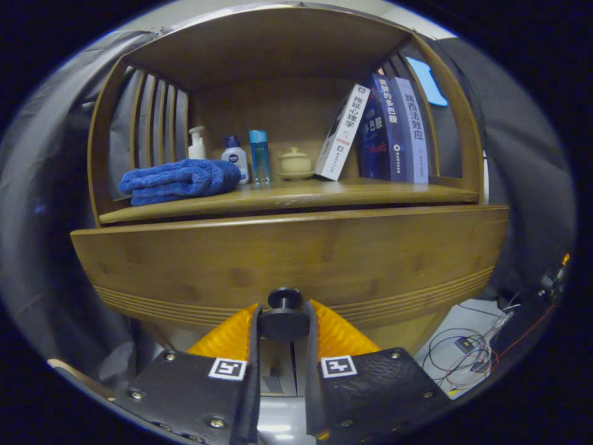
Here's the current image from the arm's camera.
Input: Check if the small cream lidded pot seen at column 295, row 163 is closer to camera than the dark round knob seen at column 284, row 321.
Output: no
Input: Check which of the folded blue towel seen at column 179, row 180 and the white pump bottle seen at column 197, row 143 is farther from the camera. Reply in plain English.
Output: Of the folded blue towel seen at column 179, row 180 and the white pump bottle seen at column 197, row 143, the more distant from the viewpoint is the white pump bottle.
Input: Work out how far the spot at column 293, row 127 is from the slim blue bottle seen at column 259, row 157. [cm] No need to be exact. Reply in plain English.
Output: The actual distance between the spot at column 293, row 127 and the slim blue bottle seen at column 259, row 157 is close to 16 cm.
